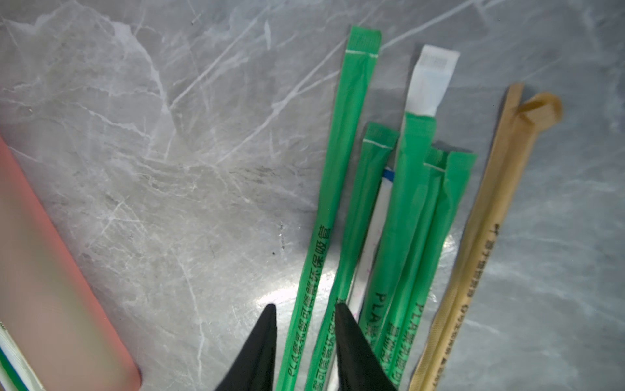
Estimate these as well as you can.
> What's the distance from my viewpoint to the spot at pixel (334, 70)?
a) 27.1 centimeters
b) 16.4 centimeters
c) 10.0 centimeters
c
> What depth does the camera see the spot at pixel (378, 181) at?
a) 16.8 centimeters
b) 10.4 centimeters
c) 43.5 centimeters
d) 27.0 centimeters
b
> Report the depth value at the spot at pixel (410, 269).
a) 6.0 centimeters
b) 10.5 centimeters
b
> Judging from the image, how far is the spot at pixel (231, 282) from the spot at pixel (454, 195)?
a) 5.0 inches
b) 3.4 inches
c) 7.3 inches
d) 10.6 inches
a
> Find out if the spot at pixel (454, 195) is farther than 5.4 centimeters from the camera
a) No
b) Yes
b
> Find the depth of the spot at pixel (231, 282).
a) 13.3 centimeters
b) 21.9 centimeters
a
